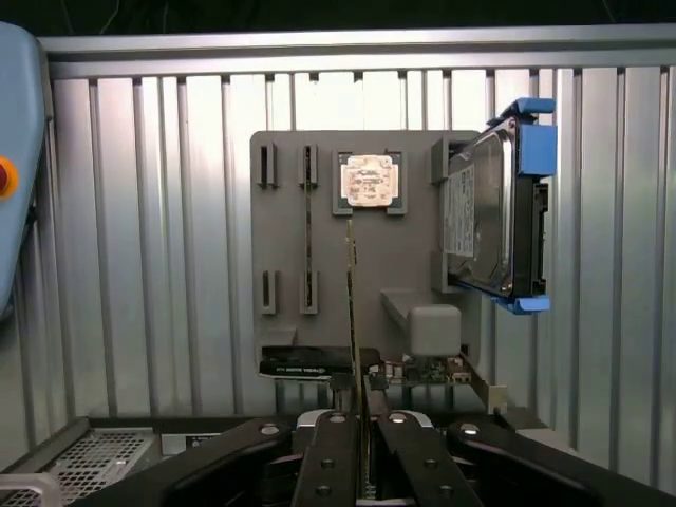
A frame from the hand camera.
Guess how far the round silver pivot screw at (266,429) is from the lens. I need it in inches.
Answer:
4.0
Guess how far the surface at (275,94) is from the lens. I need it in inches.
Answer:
14.8
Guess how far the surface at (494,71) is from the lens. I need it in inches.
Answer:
14.7
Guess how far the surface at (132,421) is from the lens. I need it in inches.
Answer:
15.1
